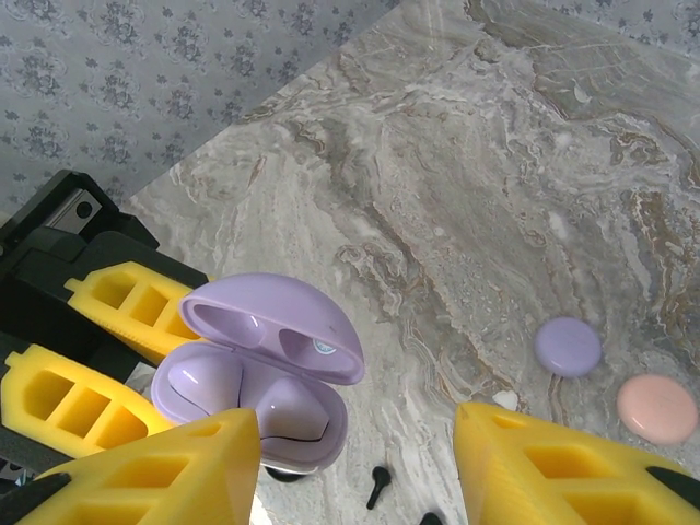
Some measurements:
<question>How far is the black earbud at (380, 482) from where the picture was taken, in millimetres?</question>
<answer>Around 340 millimetres.</answer>
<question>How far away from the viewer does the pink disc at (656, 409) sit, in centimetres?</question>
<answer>Around 30.4 centimetres.</answer>
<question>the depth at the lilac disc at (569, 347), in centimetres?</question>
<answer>Around 34.1 centimetres.</answer>
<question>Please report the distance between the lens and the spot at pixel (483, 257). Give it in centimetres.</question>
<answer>Around 42.0 centimetres.</answer>
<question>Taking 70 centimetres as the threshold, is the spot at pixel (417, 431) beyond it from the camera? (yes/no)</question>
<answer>No.</answer>
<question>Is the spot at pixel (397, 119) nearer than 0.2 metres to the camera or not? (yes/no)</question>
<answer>No.</answer>
